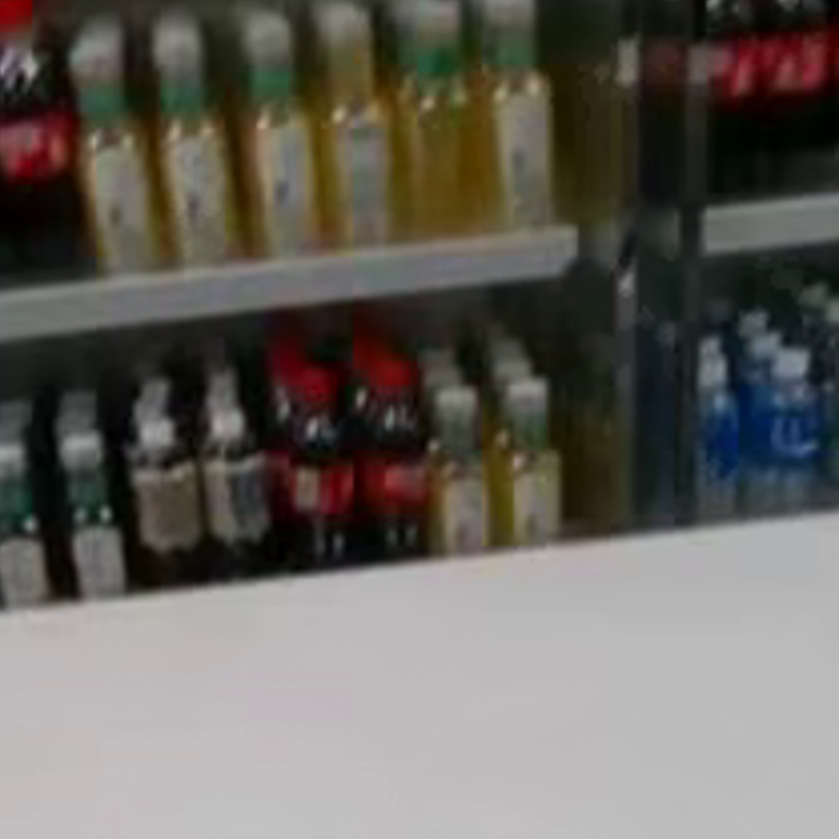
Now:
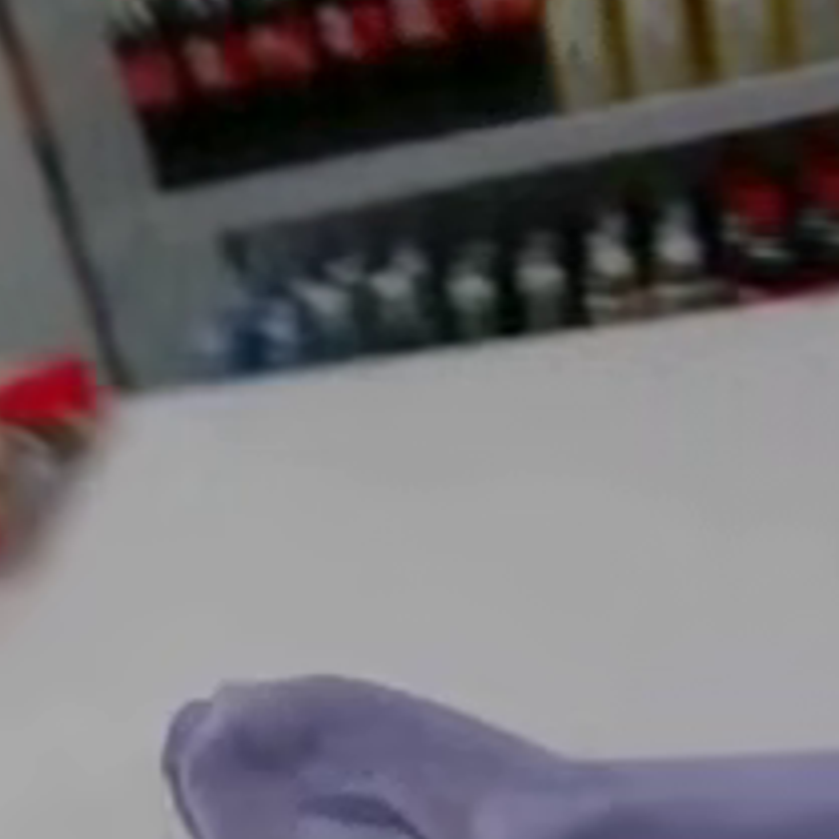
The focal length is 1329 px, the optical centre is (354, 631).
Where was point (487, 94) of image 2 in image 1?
[19, 248]
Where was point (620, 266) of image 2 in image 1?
[165, 439]
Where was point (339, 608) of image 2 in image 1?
out of view
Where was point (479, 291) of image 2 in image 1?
[11, 458]
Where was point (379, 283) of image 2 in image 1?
out of view
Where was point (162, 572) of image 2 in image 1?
out of view
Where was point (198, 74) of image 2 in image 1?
out of view
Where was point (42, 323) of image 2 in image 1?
out of view
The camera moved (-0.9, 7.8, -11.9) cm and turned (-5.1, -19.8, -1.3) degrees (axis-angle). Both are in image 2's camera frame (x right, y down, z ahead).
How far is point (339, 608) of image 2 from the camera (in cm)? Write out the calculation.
In image 1: out of view, so can't triangulate
Estimated depth ≈ 45.1 cm
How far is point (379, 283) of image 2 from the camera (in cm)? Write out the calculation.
In image 1: out of view, so can't triangulate
Estimated depth ≈ 145.2 cm
